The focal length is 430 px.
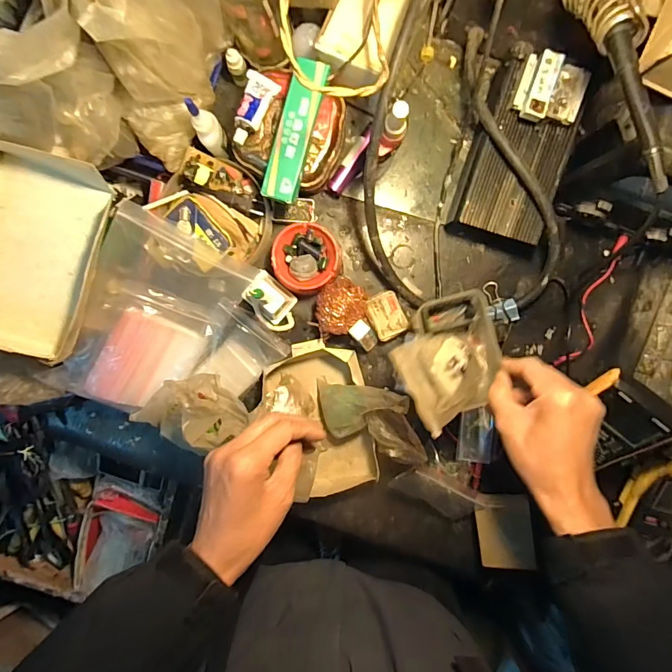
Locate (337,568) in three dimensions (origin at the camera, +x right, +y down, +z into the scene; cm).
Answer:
(0.2, 29.1, 53.4)

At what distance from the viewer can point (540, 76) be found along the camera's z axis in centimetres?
43.1

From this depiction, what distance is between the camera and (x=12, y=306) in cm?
46.8

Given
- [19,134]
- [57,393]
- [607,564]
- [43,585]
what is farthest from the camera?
[43,585]

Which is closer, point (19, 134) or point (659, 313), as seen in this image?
point (19, 134)

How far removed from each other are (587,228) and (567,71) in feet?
0.618

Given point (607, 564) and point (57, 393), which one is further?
point (57, 393)

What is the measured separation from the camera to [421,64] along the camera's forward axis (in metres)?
0.511

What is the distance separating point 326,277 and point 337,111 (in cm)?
18.3

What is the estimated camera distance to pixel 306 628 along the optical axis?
0.412 m

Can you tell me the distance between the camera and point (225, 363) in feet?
1.787

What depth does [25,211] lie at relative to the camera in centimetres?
43.5

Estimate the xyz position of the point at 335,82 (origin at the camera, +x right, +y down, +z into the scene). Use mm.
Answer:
(-1, -265, 446)

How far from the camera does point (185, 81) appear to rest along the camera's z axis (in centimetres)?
42.1

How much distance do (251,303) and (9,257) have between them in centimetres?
25.4

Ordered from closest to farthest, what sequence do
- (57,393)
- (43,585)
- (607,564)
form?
(607,564)
(57,393)
(43,585)

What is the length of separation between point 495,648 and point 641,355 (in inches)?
32.05

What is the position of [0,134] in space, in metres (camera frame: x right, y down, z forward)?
(-0.291, -0.175, 0.371)

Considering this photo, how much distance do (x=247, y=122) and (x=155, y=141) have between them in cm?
10.5

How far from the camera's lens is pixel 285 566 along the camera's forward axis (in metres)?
0.544

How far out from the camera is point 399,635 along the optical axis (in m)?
0.435

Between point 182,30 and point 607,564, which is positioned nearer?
point 607,564

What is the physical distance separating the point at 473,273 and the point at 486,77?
23.7 centimetres
